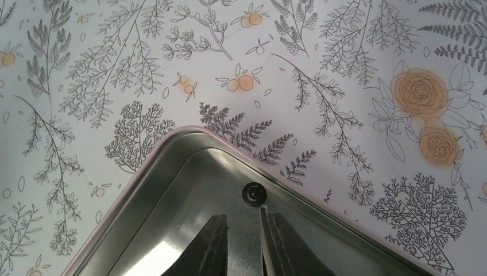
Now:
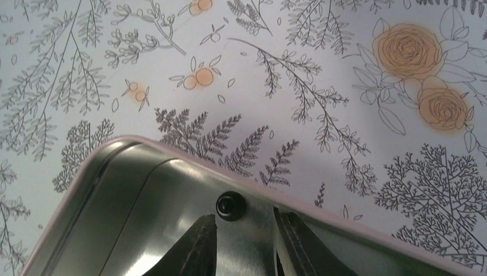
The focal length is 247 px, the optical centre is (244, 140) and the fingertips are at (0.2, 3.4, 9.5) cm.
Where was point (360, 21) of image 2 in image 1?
[385, 60]
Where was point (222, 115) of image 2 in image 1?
[256, 118]
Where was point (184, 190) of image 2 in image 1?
[213, 178]
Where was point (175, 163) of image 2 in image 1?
[211, 151]
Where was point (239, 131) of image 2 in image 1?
[268, 134]
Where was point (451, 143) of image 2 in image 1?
[440, 175]
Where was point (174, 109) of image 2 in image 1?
[216, 106]
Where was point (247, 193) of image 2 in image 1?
[268, 186]
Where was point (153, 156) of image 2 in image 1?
[199, 143]
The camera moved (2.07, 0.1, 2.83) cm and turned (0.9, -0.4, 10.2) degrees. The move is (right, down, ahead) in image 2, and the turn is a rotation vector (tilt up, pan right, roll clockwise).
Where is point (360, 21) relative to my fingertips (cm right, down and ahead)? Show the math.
Match in image 1: (385, 60)
Lens distortion: small
With the camera's turn undone = (385, 60) rotated by (-0.9, 0.4, -10.2) degrees = (370, 40)
Disparity in y = 40 - 21 = 19 px
Pixels from centre = 40 - 140 = -100 px
Depth = (focal length * move down - pixels from centre * move ahead) / disparity = (247 * 0.1 - (-100) * 2.83) / 19 = (24.7 - (-283)) / 19 = 307.7 / 19 = 16.2 cm
Right of the camera = (x - centre x) * depth / focal length = (360 - 244) * 16.2 / 247 = 7.6 cm
Down from the camera = (y - centre y) * depth / focal length = (21 - 140) * 16.2 / 247 = -7.8 cm
Offset = (right, down, depth) - fingertips = (7.6, -7.8, 16.2) - (0.2, 3.4, 9.5) = (7.4, -11.2, 6.7) cm
Is that point where the fingertips would close? no
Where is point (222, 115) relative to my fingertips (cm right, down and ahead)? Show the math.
Match in image 1: (256, 118)
Lens distortion: small
With the camera's turn undone = (256, 118) rotated by (-0.9, 0.4, -10.2) degrees = (254, 120)
Disparity in x = 254 - 222 = 32 px
Pixels from centre = 254 - 244 = 10 px
Depth = (focal length * move right - pixels from centre * move ahead) / disparity = (247 * 2.07 - 10 * 2.83) / 32 = (511.29 - 28.3) / 32 = 482.99 / 32 = 15.1 cm
Right of the camera = (x - centre x) * depth / focal length = (222 - 244) * 15.1 / 247 = -1.3 cm
Down from the camera = (y - centre y) * depth / focal length = (115 - 140) * 15.1 / 247 = -1.5 cm
Offset = (right, down, depth) - fingertips = (-1.3, -1.5, 15.1) - (0.2, 3.4, 9.5) = (-1.5, -4.9, 5.6) cm
Is that point where the fingertips would close? no
